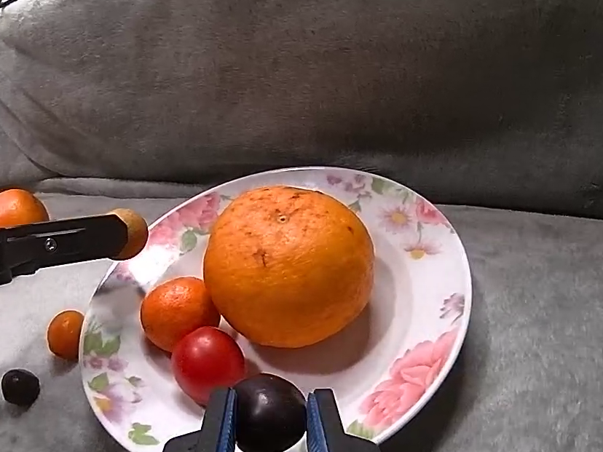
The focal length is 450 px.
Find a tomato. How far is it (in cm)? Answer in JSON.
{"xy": [208, 358], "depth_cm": 17.4}
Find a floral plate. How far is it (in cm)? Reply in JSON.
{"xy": [394, 355], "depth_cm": 17.0}
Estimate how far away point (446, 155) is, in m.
0.229
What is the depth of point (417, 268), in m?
0.191
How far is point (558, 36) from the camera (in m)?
0.151
